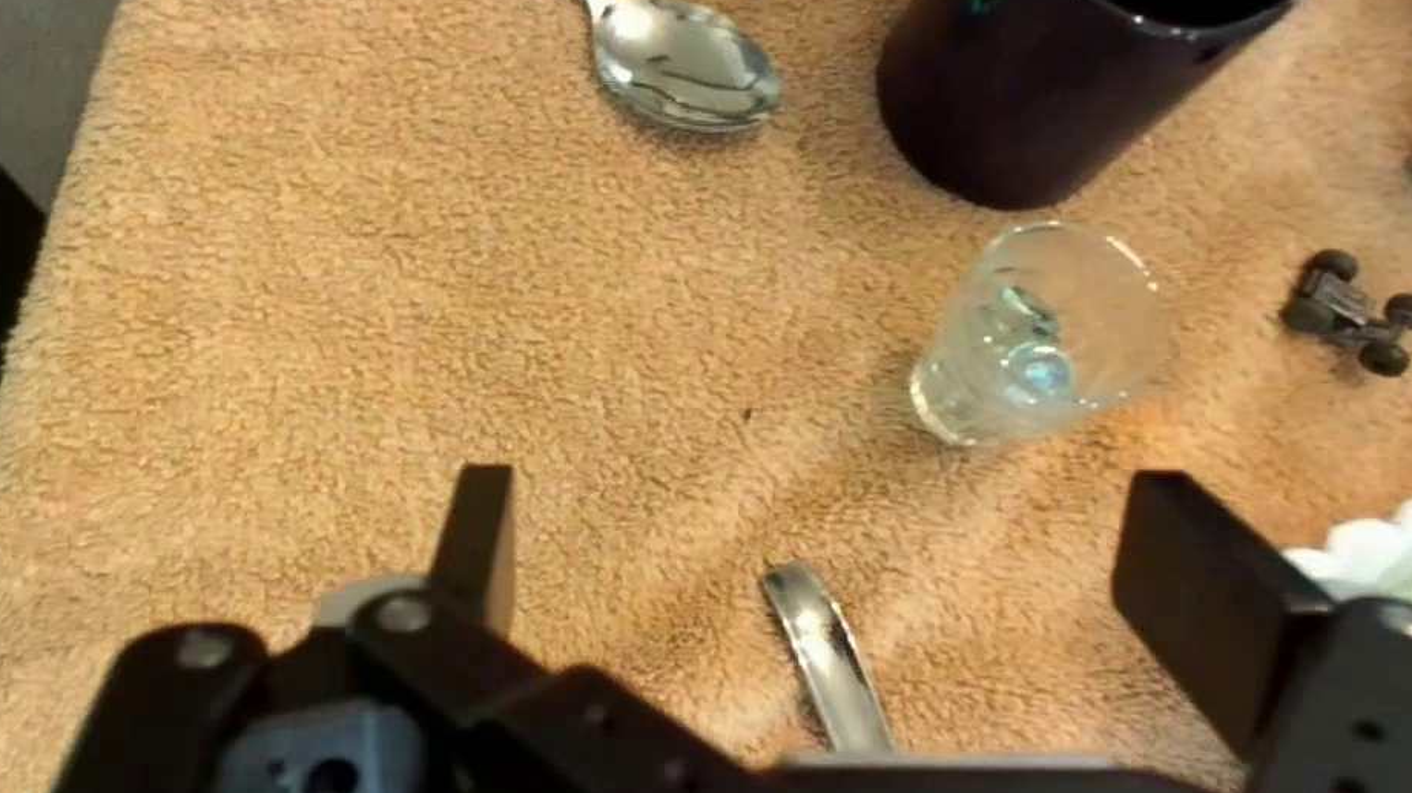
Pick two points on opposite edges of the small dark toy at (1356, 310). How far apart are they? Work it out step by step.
Actual span ≈ 3.5 cm
Endpoints: (1299, 281), (1402, 334)
Span in the image = √((1402 − 1299)² + (334 − 281)²) = 116 px
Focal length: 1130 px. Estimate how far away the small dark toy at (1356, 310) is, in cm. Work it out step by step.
Depth = focal length × actual span ÷ span in the image = 1130 × 3.5 ÷ 116 = 34.1 cm
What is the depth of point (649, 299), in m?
0.333
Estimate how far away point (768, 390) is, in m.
0.324
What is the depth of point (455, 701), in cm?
9.9
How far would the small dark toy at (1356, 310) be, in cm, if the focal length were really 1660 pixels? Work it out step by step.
Depth = focal length × actual span ÷ span in the image = 1660 × 3.5 ÷ 116 = 50.1 cm
